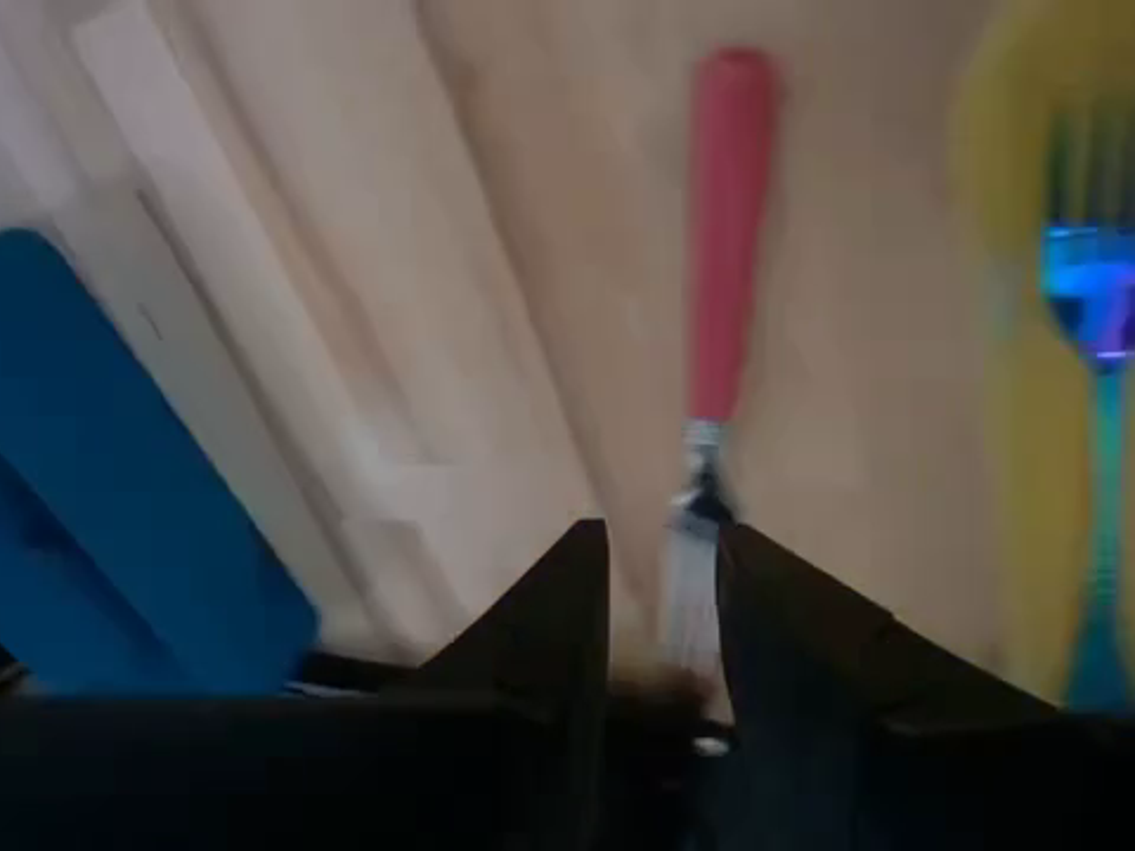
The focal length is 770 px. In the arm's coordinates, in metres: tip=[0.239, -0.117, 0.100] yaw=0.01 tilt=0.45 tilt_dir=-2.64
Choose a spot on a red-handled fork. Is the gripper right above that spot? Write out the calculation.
Red-handled fork: at (724, 237)
Spot straight below the gripper: (824, 288)
Gap right in the image ≈ -0.025 m
Gap up in the image ≈ 0.013 m
Image right, in the arm's axes = (cos(yaw), sin(yaw)) = (cos(0.01), sin(0.01)) = (1.000, 0.010)
Image up, in the arm's axes = (-sin(yaw), cos(yaw)) = (-0.010, 1.000)
Move = gap right × image right + gap up × image up = -0.025 × (1.000, 0.010) + 0.013 × (-0.010, 1.000) = (-0.025, 0.013) m
Goal = tip + move = (0.239, -0.117) + (-0.025, 0.013) = (0.214, -0.104) m
Length of the move = √((-0.025)² + 0.013²) = 0.028 m
Lined up (within 0.02 m)? 0.028 ≥ 0.02, so no
